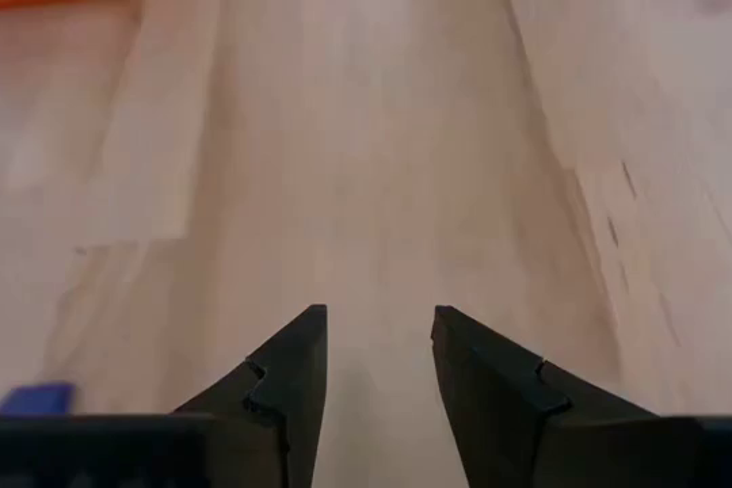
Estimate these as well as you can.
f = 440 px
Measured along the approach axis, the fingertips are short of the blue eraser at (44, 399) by 0.019 meters.
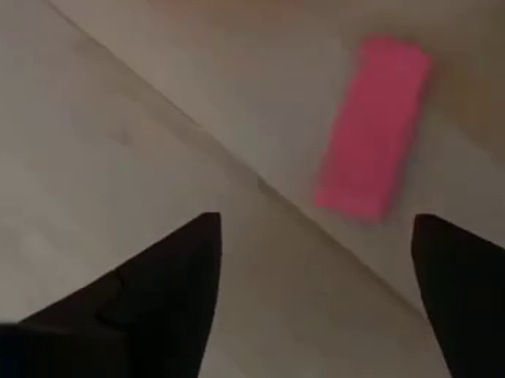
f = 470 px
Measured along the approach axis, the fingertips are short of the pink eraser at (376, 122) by 0.037 meters.
